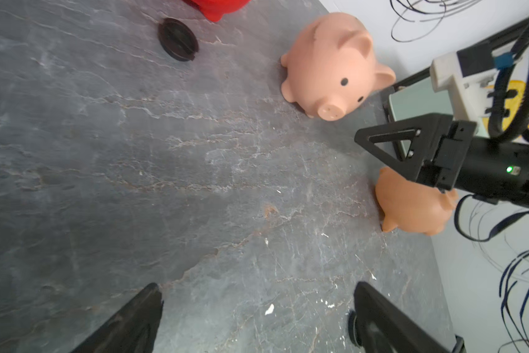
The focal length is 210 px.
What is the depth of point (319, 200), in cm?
27.6
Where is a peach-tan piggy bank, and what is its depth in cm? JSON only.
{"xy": [336, 72], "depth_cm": 22.3}
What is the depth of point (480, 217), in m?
0.563
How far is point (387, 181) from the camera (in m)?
0.370
